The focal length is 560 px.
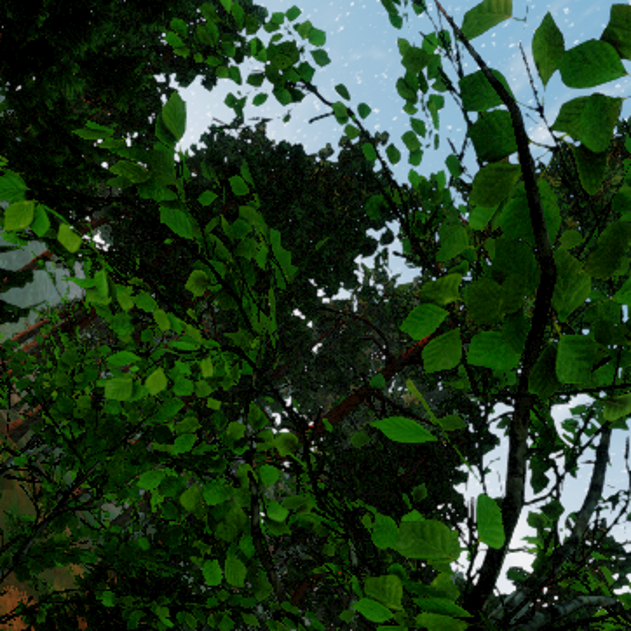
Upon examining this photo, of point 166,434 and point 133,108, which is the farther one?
point 133,108

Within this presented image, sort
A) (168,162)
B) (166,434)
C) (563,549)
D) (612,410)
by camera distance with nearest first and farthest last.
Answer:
(612,410)
(168,162)
(166,434)
(563,549)

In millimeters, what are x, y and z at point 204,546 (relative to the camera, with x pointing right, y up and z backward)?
(-1096, -2275, -5131)

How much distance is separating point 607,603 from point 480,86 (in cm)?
677

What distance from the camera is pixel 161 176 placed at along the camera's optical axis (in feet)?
14.2

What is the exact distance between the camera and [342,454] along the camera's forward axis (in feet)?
128

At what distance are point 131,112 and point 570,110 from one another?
37648mm

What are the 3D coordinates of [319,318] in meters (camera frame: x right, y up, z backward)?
(-0.03, -0.44, -43.40)

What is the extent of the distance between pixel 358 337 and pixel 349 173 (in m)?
22.6

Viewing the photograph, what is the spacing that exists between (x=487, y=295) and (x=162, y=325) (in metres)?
2.01

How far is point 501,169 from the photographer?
354cm

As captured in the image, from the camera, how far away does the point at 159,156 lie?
169 inches

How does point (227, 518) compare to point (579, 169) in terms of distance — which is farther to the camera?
point (227, 518)

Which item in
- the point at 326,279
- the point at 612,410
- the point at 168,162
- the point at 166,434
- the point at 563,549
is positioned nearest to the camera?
the point at 612,410

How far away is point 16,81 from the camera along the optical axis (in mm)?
9138

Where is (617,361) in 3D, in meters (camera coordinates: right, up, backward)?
(2.32, -0.41, -4.86)

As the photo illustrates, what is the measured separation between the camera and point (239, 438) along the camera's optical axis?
4821 mm

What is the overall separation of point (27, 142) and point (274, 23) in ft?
20.8

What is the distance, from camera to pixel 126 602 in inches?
144

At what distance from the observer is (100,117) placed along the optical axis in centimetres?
4006

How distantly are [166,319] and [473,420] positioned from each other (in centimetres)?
4245

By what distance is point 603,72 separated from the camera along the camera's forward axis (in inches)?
125

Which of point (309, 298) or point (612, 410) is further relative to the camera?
point (309, 298)
